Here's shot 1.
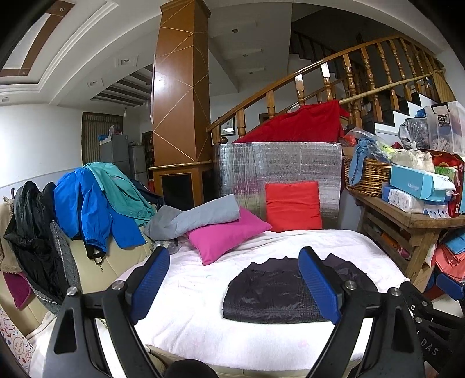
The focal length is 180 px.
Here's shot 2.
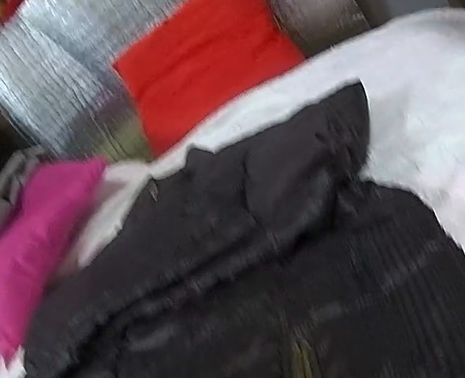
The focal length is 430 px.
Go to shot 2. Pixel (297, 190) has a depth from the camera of 30.1cm.
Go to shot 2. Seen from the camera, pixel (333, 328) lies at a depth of 21.2cm.
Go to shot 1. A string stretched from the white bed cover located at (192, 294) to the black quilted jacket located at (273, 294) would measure 30.0cm.
